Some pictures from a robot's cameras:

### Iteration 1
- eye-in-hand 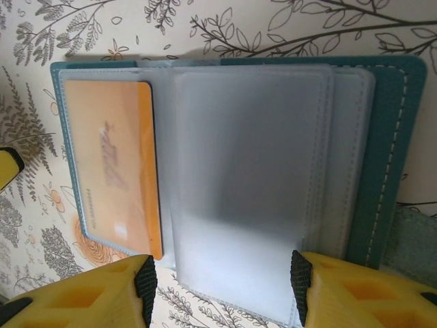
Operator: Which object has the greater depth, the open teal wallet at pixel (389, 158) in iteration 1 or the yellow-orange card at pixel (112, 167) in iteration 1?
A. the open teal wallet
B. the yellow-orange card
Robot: B.
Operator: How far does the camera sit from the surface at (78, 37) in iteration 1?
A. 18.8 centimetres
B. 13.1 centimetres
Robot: B.

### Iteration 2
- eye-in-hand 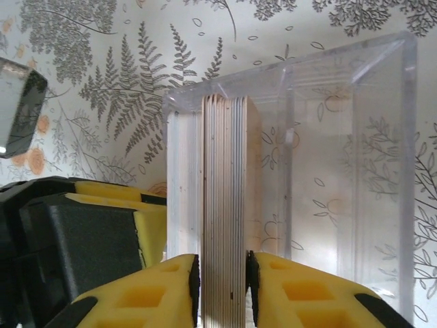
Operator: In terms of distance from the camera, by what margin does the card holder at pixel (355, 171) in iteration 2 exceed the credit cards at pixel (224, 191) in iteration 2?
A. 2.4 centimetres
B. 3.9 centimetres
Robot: B.
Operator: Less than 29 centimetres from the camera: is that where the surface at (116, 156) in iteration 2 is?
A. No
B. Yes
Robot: B.
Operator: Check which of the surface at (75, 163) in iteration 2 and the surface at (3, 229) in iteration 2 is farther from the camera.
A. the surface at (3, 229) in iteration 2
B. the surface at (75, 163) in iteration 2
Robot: B.
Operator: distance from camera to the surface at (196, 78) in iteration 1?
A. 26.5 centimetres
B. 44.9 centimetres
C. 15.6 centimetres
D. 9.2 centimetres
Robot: D.
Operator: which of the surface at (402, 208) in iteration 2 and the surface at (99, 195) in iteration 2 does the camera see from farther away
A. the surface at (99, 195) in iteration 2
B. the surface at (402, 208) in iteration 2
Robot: A.
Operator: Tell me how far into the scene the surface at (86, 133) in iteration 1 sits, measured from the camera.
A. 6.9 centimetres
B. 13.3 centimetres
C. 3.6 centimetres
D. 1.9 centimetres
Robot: B.
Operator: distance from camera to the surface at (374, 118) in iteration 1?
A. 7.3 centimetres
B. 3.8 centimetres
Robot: A.
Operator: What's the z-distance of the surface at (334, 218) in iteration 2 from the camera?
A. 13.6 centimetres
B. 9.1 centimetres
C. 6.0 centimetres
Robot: A.
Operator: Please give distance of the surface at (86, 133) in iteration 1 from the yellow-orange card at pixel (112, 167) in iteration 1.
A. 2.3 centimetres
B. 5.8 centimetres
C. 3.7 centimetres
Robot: A.
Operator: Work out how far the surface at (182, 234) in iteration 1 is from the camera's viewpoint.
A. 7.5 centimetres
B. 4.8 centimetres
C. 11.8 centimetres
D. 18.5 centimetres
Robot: C.
